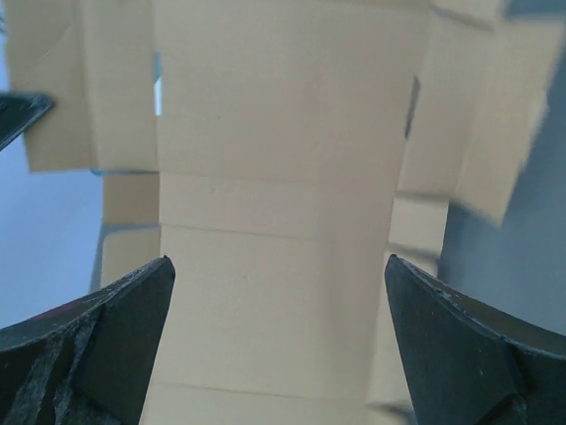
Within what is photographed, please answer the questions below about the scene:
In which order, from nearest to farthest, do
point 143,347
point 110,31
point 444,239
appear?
point 143,347 < point 110,31 < point 444,239

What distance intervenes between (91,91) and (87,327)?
0.344m

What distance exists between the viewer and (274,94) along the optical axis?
359mm

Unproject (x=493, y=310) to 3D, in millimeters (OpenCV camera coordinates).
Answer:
(51, 24, 93)

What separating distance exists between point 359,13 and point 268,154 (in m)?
0.150

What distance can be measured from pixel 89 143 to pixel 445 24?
1.174 ft

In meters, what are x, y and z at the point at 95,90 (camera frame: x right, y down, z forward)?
(-0.178, -0.115, 0.368)

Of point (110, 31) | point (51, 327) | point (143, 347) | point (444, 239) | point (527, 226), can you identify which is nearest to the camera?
point (51, 327)

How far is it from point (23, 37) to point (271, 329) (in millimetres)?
361

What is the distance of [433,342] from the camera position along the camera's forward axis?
10.2 cm

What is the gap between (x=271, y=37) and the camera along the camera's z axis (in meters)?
0.345

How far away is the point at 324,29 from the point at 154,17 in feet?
0.501

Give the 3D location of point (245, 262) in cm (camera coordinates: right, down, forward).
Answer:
(-3.8, 5.1, 39.3)

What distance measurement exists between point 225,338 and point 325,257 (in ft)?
0.431

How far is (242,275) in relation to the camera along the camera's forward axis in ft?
1.295

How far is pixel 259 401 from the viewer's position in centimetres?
40.6

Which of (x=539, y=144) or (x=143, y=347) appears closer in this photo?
(x=143, y=347)

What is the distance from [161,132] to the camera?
372mm

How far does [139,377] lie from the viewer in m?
0.115

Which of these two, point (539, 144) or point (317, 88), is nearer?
point (317, 88)

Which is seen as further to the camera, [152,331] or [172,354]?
[172,354]

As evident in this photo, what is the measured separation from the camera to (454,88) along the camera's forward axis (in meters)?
0.368

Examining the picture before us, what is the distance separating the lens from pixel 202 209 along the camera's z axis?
1.260 feet
